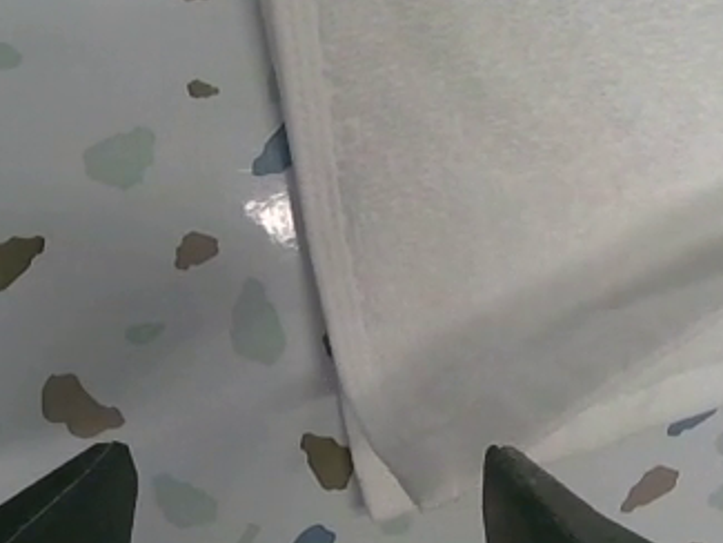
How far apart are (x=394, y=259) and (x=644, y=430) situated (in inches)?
3.92

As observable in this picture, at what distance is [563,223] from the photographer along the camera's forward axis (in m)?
0.22

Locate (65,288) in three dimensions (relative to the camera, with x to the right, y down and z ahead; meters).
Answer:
(-0.062, 0.004, 0.180)

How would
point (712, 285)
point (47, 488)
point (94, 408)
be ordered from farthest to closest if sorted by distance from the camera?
point (712, 285)
point (94, 408)
point (47, 488)

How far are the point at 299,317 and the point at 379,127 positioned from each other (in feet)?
0.15

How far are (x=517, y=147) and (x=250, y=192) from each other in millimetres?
65

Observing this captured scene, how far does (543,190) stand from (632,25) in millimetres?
44

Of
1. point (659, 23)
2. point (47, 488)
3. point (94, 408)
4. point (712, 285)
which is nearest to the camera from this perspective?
point (47, 488)

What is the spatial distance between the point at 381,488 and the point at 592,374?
6.6 cm

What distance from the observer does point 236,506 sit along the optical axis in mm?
209

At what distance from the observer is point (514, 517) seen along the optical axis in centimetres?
12.3

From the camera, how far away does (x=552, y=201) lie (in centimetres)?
21.7

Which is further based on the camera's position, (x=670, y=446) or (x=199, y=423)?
(x=670, y=446)

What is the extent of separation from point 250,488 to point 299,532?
20 millimetres

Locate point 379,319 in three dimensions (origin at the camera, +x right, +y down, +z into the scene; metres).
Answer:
(0.004, 0.012, 0.209)

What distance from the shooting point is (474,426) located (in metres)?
0.23

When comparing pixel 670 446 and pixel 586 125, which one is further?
pixel 670 446

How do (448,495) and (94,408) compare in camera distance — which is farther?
(448,495)

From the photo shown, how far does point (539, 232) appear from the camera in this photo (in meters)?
0.22

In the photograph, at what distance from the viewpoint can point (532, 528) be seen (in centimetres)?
11.2

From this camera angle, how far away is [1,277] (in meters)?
0.17

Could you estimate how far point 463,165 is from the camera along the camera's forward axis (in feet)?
0.67

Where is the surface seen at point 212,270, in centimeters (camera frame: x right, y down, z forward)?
(-3.3, 0.0, 19.1)
